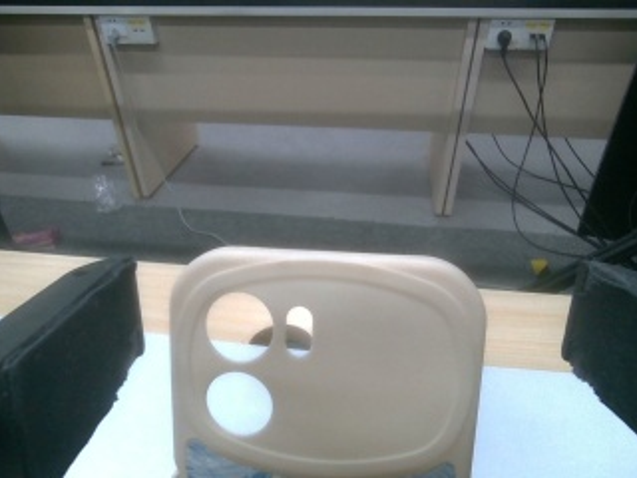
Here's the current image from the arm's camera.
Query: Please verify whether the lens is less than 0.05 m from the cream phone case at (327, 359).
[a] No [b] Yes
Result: a
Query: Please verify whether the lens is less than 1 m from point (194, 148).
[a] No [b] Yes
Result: a
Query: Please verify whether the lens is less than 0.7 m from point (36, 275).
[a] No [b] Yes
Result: b
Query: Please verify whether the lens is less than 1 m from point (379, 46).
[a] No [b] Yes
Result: a
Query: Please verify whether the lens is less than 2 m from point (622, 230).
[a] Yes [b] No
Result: a
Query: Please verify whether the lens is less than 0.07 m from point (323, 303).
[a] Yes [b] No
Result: b
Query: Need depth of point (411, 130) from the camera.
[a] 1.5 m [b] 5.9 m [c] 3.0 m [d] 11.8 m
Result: a
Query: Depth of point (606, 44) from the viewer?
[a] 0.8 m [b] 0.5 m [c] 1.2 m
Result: c
